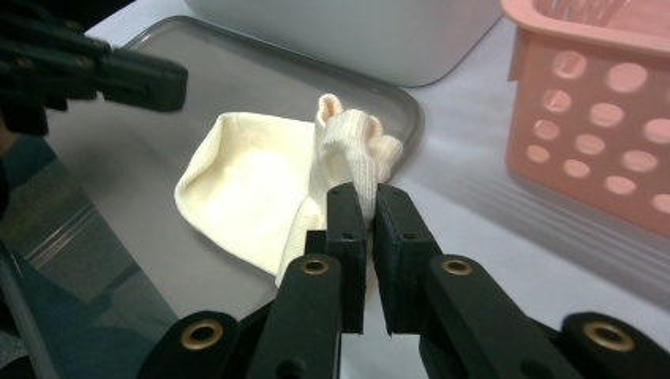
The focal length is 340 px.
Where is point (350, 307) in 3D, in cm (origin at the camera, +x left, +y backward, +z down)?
(-0.4, -7.7, 2.6)

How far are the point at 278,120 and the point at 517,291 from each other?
140 mm

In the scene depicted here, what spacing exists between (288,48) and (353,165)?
187 millimetres

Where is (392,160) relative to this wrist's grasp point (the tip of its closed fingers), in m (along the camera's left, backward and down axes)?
(-0.014, -0.022, -0.018)

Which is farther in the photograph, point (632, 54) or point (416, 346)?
point (416, 346)

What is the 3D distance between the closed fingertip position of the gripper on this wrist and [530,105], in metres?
0.076

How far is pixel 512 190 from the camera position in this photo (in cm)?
16.1

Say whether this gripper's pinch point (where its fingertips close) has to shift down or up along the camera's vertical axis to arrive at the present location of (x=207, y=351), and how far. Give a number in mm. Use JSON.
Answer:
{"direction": "down", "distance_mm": 17}

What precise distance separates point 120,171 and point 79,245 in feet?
0.184

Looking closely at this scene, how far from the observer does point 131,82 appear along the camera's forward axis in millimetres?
181

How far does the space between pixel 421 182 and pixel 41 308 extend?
21.6cm

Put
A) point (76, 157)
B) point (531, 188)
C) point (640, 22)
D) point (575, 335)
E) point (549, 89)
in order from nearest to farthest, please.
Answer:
1. point (575, 335)
2. point (549, 89)
3. point (531, 188)
4. point (640, 22)
5. point (76, 157)

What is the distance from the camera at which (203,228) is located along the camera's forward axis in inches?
6.90

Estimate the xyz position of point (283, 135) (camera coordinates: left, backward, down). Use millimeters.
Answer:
(27, -187, -30)

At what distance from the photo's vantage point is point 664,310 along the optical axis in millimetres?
122

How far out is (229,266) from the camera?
0.573 ft

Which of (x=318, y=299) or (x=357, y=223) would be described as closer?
(x=318, y=299)

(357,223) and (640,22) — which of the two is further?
(640,22)

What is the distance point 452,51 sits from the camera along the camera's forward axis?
0.198m

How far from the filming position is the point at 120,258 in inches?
7.64

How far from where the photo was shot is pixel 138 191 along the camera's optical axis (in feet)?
0.725

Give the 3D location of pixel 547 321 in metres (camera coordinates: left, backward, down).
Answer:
(-0.081, -0.129, 0.050)

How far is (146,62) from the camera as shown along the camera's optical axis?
0.603 feet

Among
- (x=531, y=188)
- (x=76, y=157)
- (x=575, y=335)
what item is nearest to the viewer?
(x=575, y=335)

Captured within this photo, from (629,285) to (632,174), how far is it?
0.043 meters

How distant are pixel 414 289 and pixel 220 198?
0.439 ft

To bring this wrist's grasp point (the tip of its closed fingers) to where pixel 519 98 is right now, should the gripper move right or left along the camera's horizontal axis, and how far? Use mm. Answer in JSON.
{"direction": "right", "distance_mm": 62}
